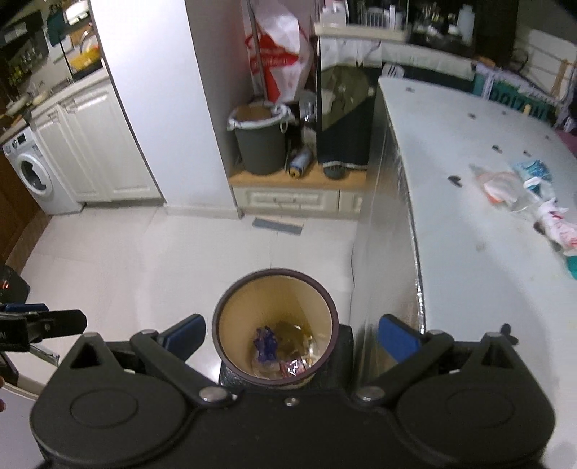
> Of pixel [191, 223] and pixel [439, 248], which lies nearer to the camera?
The nearer one is pixel [439, 248].
> What is the depth value of pixel [128, 254] (inches)?
That's 50.1 inches.
> Is the camera closer to pixel [348, 80] than to pixel [68, 245]? Return a boolean.
true
> Roughly how much farther back than pixel [397, 277] is pixel [368, 247] (inches)?
Looks like 14.1 inches.
> Pixel [397, 277] from pixel [348, 80], distance (inches)?
Straight line: 31.2 inches.
